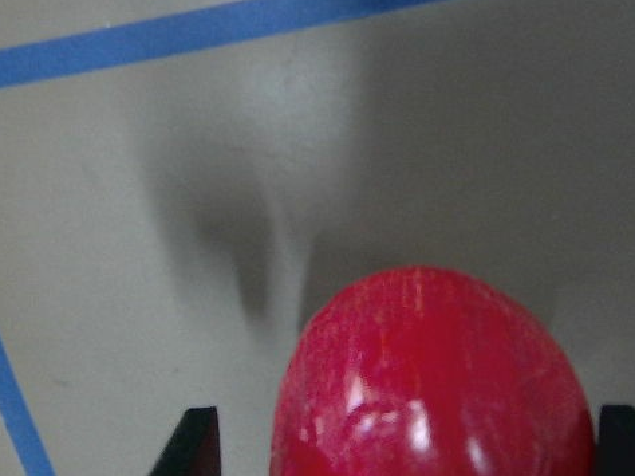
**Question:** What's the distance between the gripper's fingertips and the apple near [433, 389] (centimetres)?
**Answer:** 3.5 centimetres.

